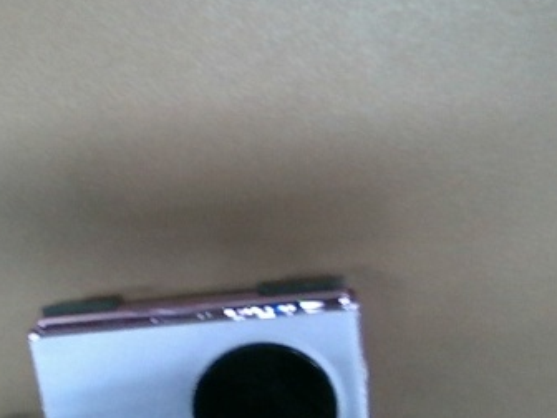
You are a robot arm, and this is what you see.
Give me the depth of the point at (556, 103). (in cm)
The depth of the point at (556, 103) is 14.6 centimeters.

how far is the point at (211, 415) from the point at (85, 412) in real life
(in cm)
The point at (211, 415) lies at a distance from the point at (85, 412) of about 2.9 centimeters.

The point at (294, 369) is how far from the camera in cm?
Relative to the camera, the point at (294, 369) sits at a depth of 13.9 centimeters.

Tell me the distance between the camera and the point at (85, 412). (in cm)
Seen from the camera, the point at (85, 412) lies at a depth of 14.2 centimeters.

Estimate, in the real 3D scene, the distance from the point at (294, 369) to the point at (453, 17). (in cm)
The point at (453, 17) lies at a distance from the point at (294, 369) of about 8.4 centimeters.

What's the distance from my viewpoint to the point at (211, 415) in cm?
From where the picture was taken, the point at (211, 415) is about 14.1 centimeters away.

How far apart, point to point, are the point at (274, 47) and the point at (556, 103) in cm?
The distance separating the point at (274, 47) and the point at (556, 103) is roughly 6.3 centimeters.

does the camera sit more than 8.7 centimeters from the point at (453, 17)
yes

